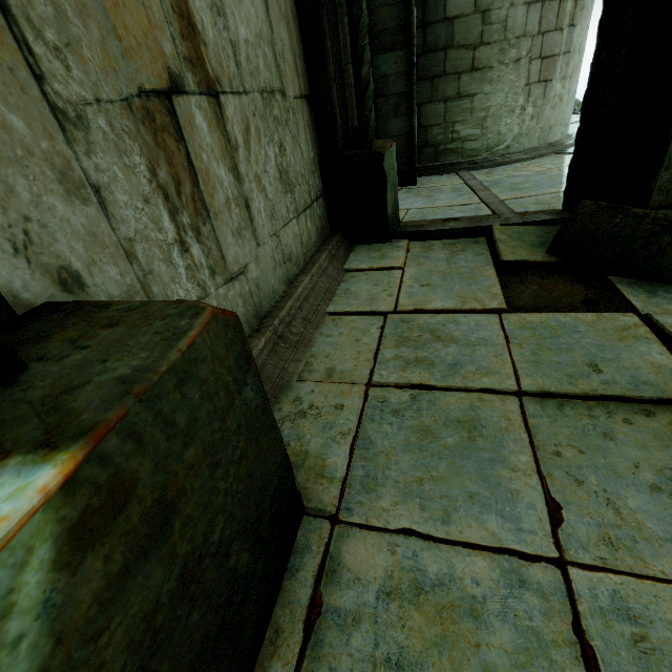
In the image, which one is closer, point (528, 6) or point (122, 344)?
point (122, 344)

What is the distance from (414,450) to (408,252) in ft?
8.26

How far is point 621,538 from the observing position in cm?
118

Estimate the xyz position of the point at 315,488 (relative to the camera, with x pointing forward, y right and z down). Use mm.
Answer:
(1470, -90, 668)

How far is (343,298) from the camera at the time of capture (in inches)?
115

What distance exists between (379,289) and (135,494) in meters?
2.56

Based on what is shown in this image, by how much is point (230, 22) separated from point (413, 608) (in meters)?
3.03

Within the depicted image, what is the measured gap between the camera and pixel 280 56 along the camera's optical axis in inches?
104

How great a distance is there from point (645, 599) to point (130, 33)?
2.72m

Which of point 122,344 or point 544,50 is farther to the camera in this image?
point 544,50

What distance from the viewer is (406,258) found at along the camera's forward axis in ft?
11.3

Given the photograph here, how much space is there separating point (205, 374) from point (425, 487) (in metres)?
1.09

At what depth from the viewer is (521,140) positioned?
6938mm

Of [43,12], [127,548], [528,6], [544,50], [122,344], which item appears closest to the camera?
[127,548]

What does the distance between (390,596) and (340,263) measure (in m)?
2.86

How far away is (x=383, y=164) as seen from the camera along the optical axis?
337cm

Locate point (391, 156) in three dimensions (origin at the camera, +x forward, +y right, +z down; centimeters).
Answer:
(370, 61, -197)

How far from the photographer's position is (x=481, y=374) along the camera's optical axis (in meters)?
1.90

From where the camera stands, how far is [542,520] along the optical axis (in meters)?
1.25

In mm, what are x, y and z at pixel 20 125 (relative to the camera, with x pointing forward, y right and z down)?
(1009, -947, -632)

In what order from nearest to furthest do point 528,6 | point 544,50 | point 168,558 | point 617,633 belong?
point 168,558, point 617,633, point 528,6, point 544,50

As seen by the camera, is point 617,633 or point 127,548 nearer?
point 127,548

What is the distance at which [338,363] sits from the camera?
2.21 metres
